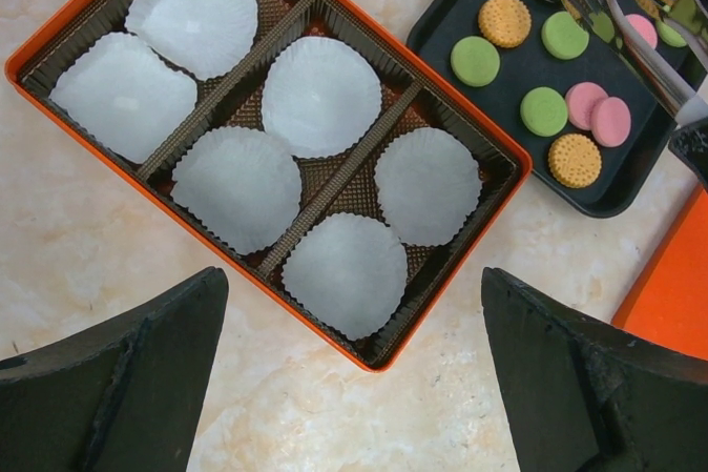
Operator: If the gripper pushed the orange cookie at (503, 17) sideways away from itself, which way would the orange cookie slide, left or right, from the camera's view?
Robot: right
Operator: After a horizontal flip of this photo, the gripper would be on which side of the orange cookie: right or left?
Robot: right
